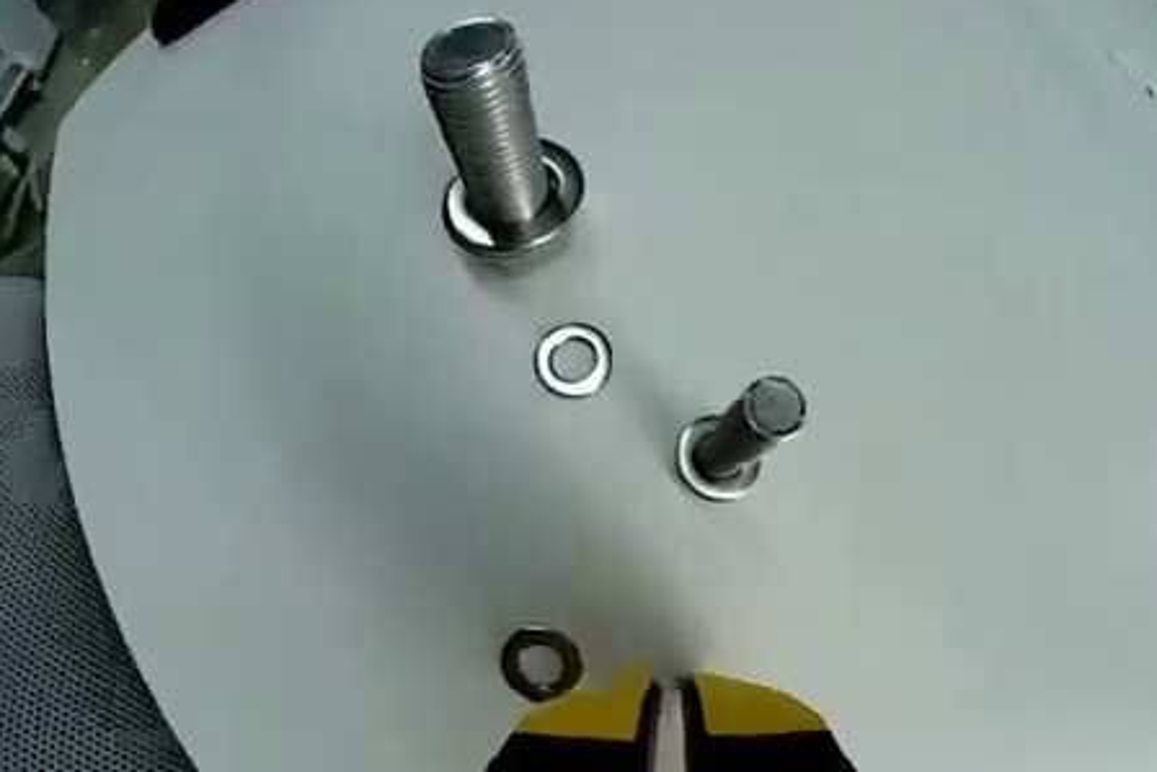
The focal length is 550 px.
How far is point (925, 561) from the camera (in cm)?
14.5
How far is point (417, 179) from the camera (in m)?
0.156
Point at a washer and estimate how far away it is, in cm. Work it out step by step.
Location: (574, 388)
Edges: (535, 361), (610, 361)
Size in pixels = 610 - 535 = 75 px
Actual size ≈ 2.1 cm
Distance from the camera = focal length * actual size / size in pixels = 550 * 2.1 / 75 = 15.4 cm
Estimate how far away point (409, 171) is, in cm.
15.6
